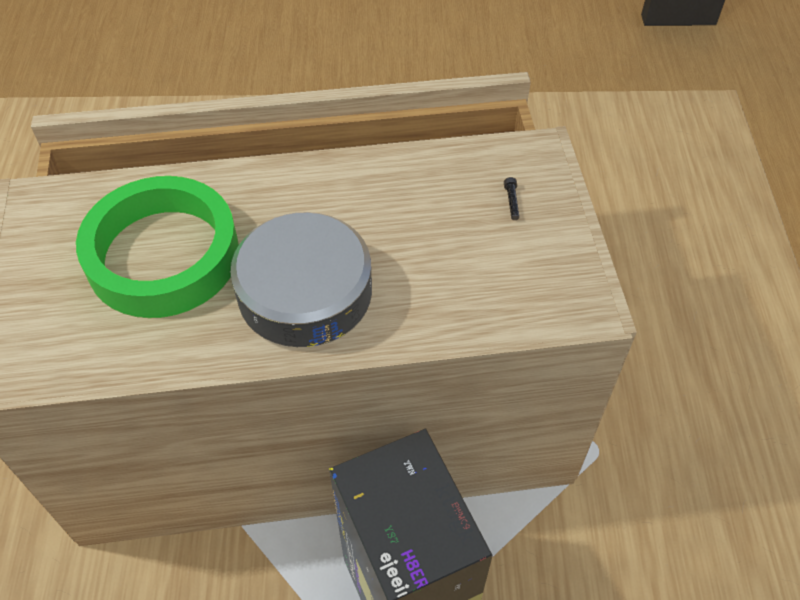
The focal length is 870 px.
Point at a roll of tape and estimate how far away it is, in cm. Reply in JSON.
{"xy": [137, 208], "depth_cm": 57.9}
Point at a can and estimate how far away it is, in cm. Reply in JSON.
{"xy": [302, 279], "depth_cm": 51.4}
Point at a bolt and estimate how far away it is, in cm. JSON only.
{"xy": [512, 197], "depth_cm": 58.9}
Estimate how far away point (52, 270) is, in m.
0.562
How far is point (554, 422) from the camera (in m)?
0.614
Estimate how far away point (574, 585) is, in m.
0.665
